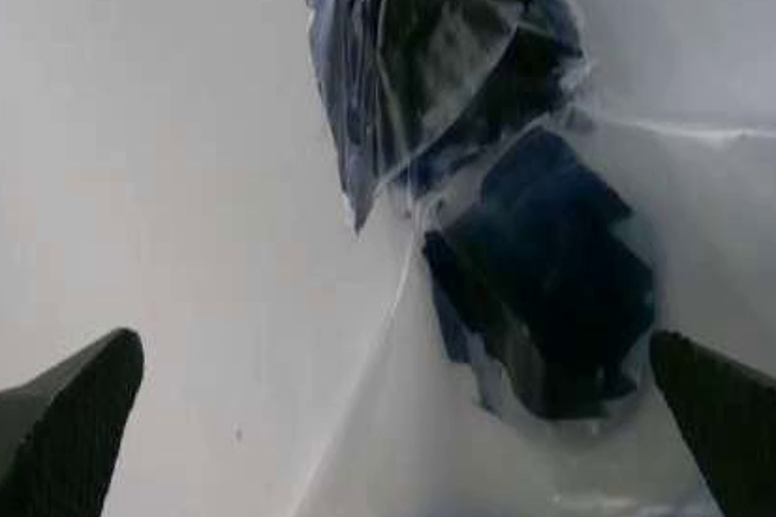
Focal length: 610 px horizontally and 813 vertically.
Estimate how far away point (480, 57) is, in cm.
11.5
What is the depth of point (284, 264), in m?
0.188
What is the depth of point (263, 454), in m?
0.219
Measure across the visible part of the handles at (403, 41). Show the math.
Real size ≈ 5.6 cm
Opposite edges: (313, 63), (567, 3)
Apparent size = √((567 - 313)² + (63 - 3)²) = 261 px
